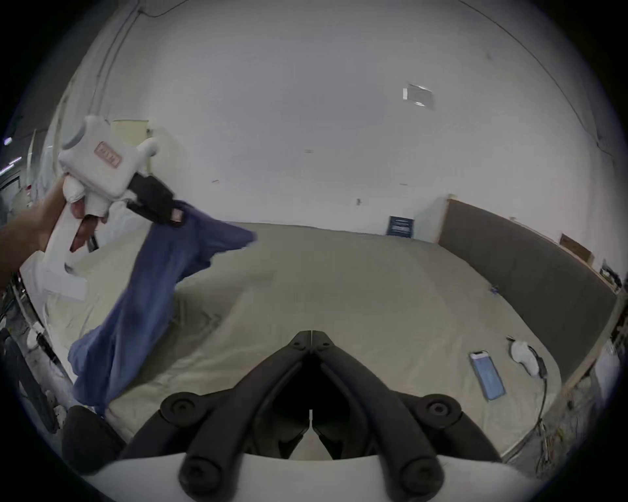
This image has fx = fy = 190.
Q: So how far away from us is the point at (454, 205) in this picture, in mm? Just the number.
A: 885
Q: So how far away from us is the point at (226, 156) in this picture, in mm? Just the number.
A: 1042
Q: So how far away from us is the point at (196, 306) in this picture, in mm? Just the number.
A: 410
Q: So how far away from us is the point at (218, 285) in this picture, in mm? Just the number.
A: 507
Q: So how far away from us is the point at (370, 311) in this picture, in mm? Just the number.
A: 465
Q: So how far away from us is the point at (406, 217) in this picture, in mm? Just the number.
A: 1110
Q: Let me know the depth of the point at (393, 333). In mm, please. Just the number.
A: 392
